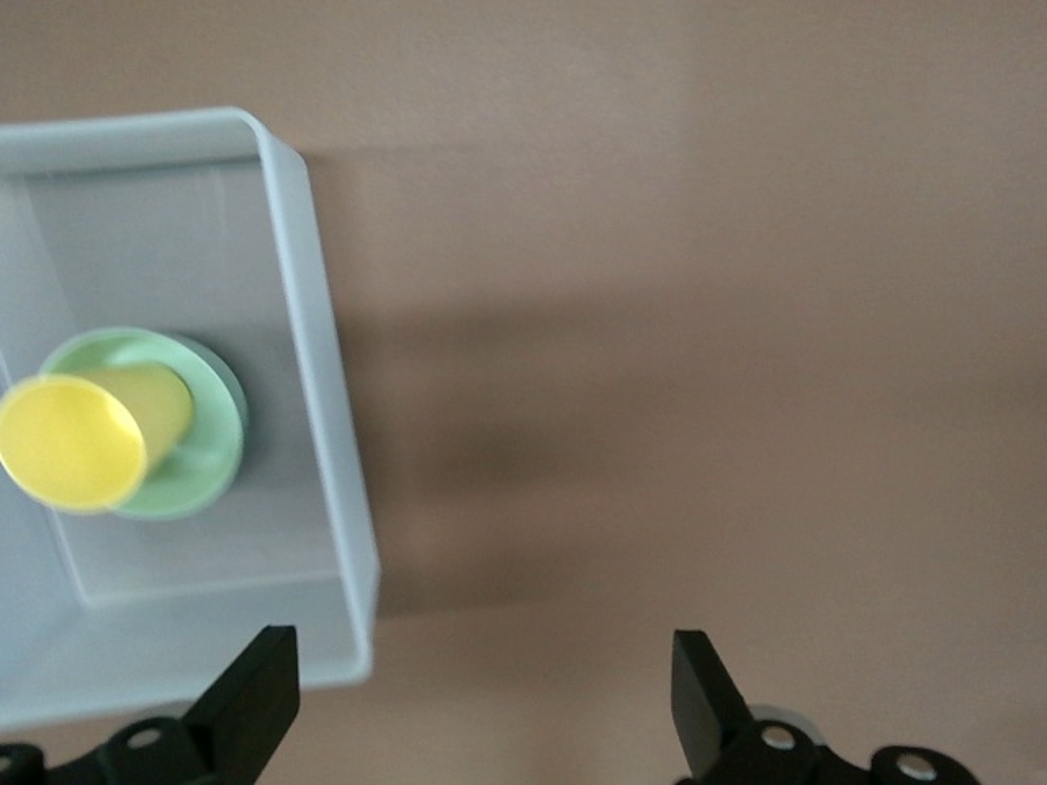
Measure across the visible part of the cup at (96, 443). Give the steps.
Actual size ≈ 7.1 cm
Edges: (90, 368), (103, 510)
Size in the image = √((103 − 90)² + (510 − 368)²) = 143 px
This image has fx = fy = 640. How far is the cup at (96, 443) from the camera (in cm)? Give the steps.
Depth = focal length × actual size / size in the image = 640 × 7.1 / 143 = 31.8 cm
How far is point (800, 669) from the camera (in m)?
0.54
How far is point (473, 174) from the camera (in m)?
0.40
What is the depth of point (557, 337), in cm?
43.5
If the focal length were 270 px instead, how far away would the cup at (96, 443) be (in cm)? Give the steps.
Depth = focal length × actual size / size in the image = 270 × 7.1 / 143 = 13.4 cm
